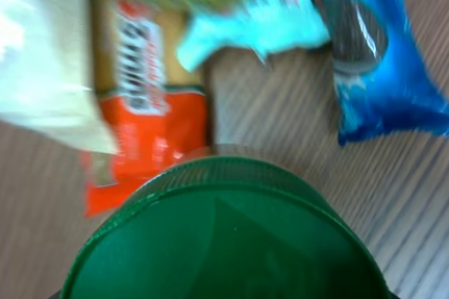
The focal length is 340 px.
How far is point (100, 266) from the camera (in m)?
0.064
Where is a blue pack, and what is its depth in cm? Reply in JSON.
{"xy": [391, 99], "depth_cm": 16.9}
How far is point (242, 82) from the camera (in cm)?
21.7
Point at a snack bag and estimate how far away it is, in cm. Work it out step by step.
Position in the image: (273, 24)
Opposite edges: (187, 35), (314, 7)
Size in pixels = √((314 - 187)² + (35 - 7)²) = 130 px
Real size ≈ 6.8 cm
Distance from the camera = focal length × real size / size in pixels = 340 × 6.8 / 130 = 17.8 cm
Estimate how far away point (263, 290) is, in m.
0.063
